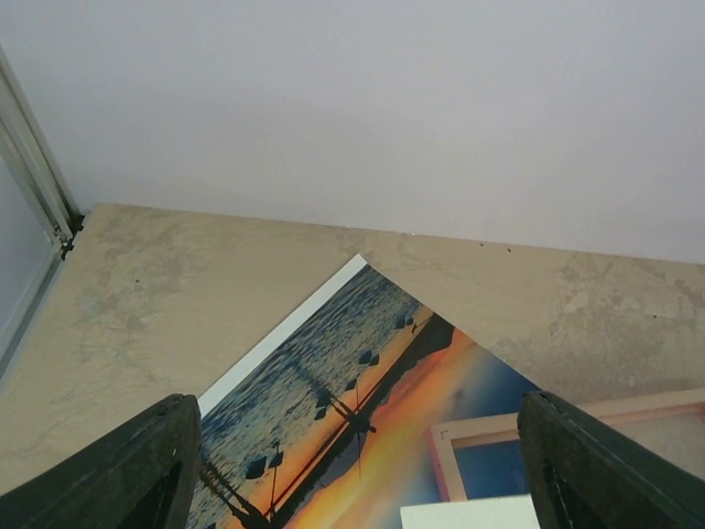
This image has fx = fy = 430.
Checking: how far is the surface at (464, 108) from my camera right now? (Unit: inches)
16.6 inches.
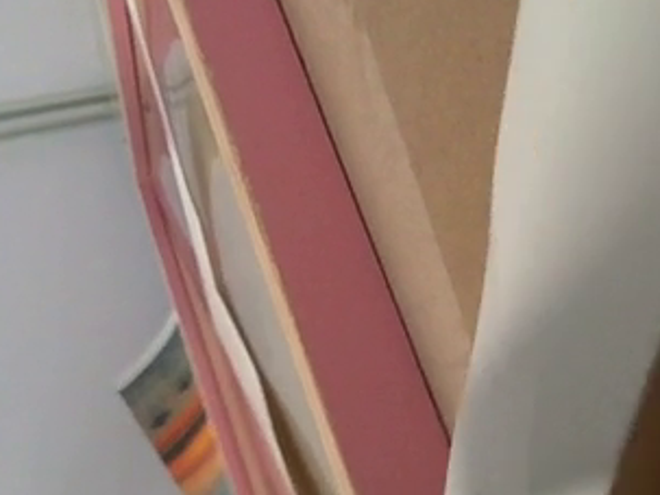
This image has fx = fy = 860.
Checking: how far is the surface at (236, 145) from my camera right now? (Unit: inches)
7.1 inches.
